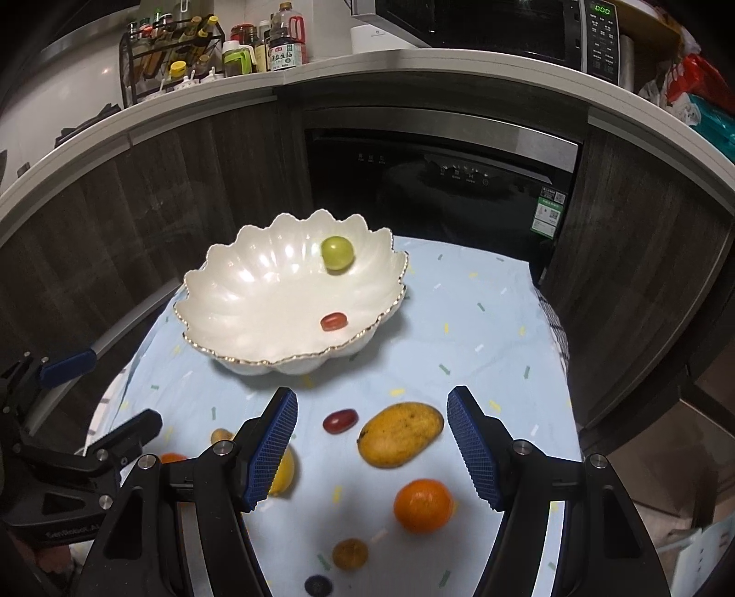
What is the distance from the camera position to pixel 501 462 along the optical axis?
0.069 metres

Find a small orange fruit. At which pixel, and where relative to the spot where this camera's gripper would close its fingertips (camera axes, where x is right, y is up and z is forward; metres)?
[350,554], offset (-0.016, -0.132, 0.019)

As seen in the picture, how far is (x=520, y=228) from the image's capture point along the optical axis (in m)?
0.431

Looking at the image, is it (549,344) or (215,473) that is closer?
(215,473)

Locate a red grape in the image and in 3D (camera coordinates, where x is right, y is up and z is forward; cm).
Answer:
(333, 321), at (-4.2, -0.6, 31.7)

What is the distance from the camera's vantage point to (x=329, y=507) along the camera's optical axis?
191 mm

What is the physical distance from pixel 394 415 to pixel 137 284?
0.568m

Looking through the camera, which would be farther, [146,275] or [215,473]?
[146,275]

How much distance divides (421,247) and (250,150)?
0.452m

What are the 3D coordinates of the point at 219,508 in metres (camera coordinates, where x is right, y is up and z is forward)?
(-0.037, -0.047, 0.050)

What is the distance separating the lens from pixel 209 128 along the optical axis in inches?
16.30

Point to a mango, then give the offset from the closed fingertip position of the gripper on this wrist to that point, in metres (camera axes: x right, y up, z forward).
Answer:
(401,434), offset (0.022, -0.056, 0.079)

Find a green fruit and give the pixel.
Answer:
(337,254)

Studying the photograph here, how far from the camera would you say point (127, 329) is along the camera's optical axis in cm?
44.3

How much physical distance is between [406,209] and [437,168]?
0.404 ft

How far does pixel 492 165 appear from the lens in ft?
1.289

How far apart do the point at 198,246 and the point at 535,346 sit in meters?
0.654

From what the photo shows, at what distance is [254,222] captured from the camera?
636mm

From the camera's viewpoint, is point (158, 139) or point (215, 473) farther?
point (158, 139)

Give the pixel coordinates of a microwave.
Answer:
(505, 27)

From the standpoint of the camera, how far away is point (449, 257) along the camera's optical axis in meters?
0.427

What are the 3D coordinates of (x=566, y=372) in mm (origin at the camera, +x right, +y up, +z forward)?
(221, -64, 262)

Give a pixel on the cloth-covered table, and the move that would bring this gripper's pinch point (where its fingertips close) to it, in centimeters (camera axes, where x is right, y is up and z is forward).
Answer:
(505,321), offset (16.7, 3.0, 19.8)
